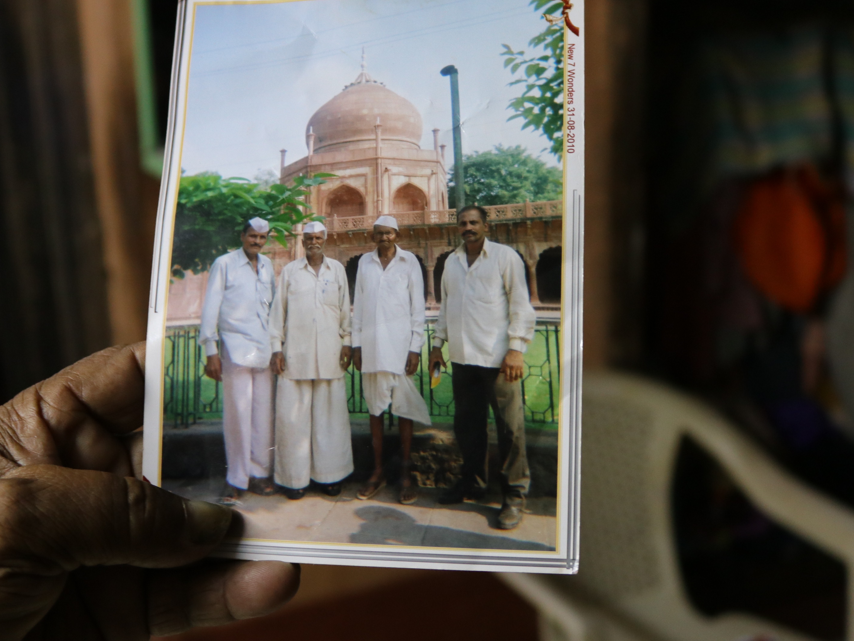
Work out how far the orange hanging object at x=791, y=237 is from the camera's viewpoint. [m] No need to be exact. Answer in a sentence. From the viewpoint of this photo, the orange hanging object at x=791, y=237 is 1.96 m away.
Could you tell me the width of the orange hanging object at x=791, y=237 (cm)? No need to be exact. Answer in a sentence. The orange hanging object at x=791, y=237 is roughly 22 cm across.
